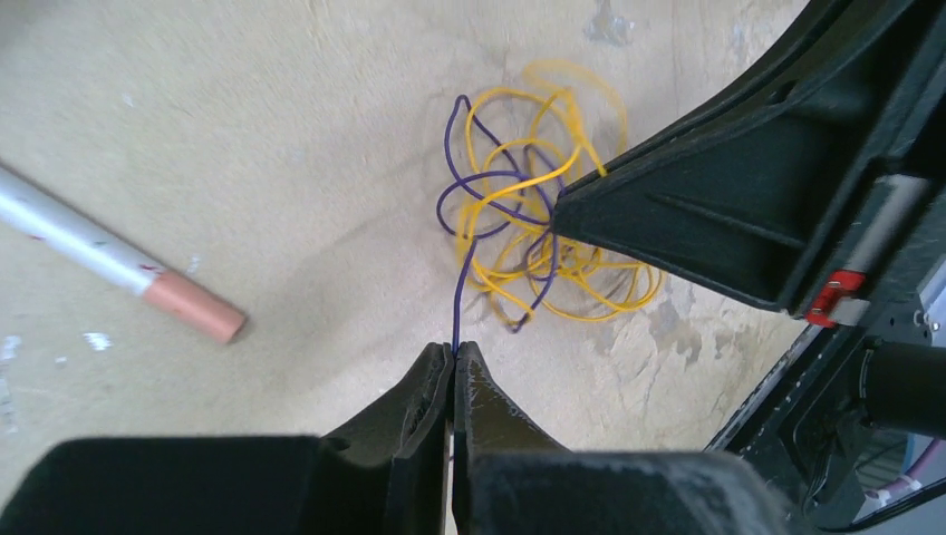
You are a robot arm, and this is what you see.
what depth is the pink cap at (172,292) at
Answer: 16.0 cm.
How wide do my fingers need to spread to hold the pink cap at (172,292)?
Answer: 1.2 cm.
